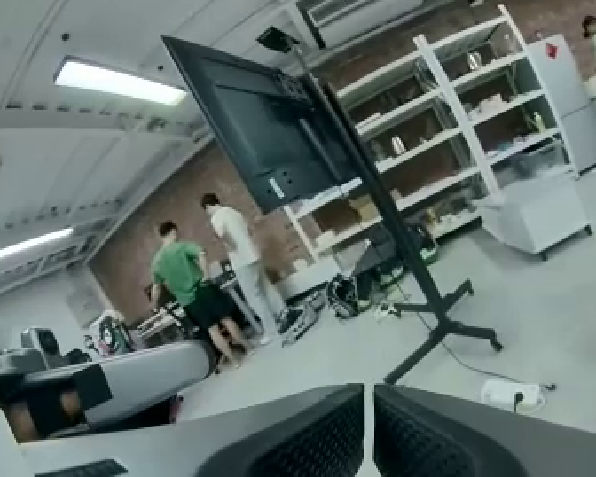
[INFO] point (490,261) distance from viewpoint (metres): 1.646
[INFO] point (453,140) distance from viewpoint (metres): 2.655
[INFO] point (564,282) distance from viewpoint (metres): 0.942
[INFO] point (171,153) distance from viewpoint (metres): 3.836
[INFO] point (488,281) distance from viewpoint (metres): 1.447
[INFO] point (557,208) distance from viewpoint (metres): 1.148
